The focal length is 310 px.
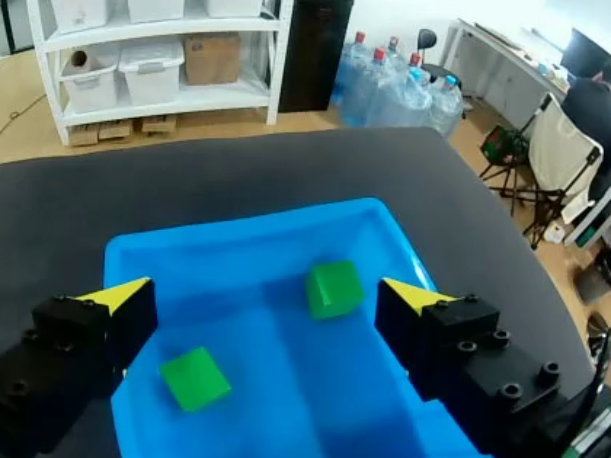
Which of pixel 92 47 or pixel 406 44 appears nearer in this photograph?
pixel 92 47

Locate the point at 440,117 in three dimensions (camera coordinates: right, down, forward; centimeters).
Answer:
(67.1, -51.8, 133.2)

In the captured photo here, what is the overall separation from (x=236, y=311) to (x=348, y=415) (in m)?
0.10

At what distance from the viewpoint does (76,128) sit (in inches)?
46.76

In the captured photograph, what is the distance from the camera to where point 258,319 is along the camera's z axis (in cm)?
20.2

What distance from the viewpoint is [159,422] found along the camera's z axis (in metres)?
0.14

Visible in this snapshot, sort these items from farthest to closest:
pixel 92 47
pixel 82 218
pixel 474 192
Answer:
pixel 92 47
pixel 474 192
pixel 82 218

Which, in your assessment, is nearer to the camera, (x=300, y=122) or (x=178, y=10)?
(x=178, y=10)

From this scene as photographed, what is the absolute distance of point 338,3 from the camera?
1178 millimetres

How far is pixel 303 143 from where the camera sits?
33.9cm

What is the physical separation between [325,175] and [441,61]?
2251 mm

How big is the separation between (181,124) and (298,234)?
4.796 feet

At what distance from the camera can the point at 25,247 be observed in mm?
186

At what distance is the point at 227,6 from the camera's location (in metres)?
0.99

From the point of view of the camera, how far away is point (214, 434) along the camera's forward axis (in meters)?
0.15

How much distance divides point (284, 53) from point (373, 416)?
142.7 centimetres

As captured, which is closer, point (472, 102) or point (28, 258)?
point (28, 258)

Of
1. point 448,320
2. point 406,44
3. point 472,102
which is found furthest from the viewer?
point 472,102

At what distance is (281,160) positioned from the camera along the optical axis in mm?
315

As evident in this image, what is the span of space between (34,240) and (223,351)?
0.19 metres

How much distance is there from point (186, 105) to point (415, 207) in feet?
4.29

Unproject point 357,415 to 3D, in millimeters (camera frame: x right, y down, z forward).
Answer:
(36, 125, 175)

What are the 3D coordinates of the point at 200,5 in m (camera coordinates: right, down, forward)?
(-0.474, -1.016, 1.073)
